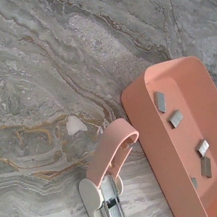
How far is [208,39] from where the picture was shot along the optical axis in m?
0.466

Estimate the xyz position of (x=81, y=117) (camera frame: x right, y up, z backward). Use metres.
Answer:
(-0.026, -0.009, -0.228)

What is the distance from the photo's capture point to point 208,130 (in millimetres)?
329

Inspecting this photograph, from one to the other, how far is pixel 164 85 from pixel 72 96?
0.469 feet

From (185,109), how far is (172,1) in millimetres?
209

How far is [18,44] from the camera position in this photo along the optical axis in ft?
0.708

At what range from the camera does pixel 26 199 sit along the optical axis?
6.77 inches

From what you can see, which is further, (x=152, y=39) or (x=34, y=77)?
(x=152, y=39)

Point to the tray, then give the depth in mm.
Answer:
(166,164), 238 mm

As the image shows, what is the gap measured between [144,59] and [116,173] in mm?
178

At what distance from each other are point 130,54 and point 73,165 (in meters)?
0.164

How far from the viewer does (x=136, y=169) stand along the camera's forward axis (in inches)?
9.70

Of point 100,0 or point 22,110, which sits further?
point 100,0

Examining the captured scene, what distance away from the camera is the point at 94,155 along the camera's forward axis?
17.8 cm

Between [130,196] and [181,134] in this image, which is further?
[181,134]

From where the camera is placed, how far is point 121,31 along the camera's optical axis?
314 millimetres

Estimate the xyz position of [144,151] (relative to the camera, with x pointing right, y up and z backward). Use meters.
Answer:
(0.038, -0.046, -0.259)

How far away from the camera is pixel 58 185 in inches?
7.51
